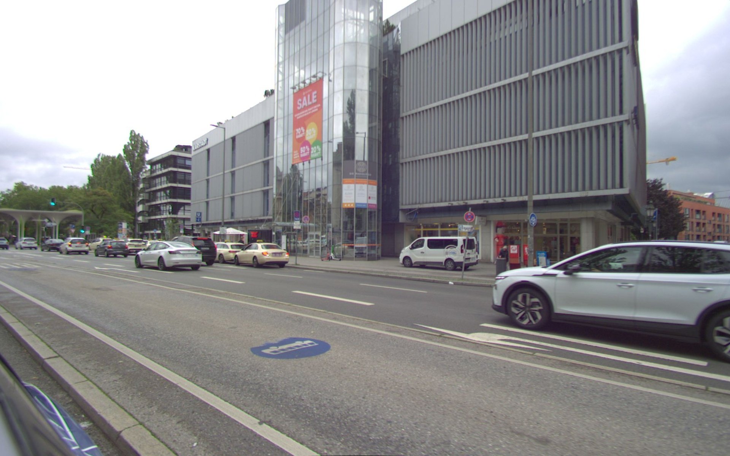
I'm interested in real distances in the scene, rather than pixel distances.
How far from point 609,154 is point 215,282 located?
21.4 metres

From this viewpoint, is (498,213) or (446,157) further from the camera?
(446,157)

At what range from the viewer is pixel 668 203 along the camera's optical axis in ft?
215

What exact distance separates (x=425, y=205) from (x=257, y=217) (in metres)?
30.5

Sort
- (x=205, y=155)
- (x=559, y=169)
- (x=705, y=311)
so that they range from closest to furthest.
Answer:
1. (x=705, y=311)
2. (x=559, y=169)
3. (x=205, y=155)

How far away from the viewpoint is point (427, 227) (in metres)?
40.6

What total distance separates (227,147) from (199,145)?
13239mm

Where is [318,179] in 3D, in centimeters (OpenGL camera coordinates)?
(-363, 407, -3334)

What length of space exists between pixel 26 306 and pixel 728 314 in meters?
11.5

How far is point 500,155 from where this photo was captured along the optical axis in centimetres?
2693

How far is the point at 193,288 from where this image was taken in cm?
1015

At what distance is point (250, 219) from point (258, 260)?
3528 centimetres

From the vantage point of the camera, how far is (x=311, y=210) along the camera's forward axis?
3349 cm

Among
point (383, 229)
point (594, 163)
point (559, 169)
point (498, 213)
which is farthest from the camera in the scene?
point (383, 229)

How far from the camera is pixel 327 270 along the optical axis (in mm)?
20178

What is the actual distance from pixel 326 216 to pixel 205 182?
46.6 m

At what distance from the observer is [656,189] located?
66.0m

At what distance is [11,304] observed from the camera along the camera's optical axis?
7.60m

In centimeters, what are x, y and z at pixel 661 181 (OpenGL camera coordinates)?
(5378, 775, -6754)

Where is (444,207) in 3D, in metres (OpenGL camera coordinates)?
(6.85, 1.52, -30.49)

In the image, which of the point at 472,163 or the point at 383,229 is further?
the point at 383,229

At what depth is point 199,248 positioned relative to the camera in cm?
1810
